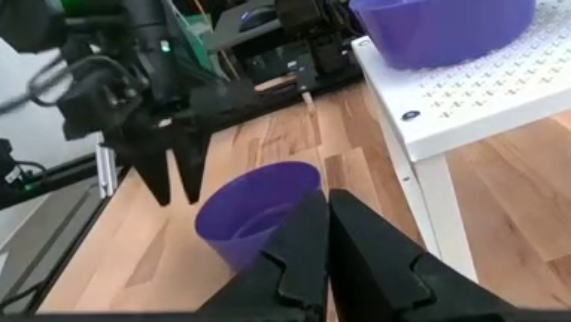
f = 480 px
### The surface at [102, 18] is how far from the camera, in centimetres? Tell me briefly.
The distance from the camera to the surface at [102, 18] is 36.4cm.

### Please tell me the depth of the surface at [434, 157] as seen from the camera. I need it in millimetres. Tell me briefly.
Looking through the camera, the surface at [434, 157] is about 231mm away.

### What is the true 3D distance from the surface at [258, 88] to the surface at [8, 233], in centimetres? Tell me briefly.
The straight-line distance between the surface at [258, 88] and the surface at [8, 233] is 282.2cm.

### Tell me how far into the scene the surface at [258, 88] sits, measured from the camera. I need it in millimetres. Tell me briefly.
The surface at [258, 88] has a depth from the camera of 851mm.

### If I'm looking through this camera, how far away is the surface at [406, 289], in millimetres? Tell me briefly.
Relative to the camera, the surface at [406, 289] sits at a depth of 64mm.

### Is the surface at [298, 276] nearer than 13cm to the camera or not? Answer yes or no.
Yes.

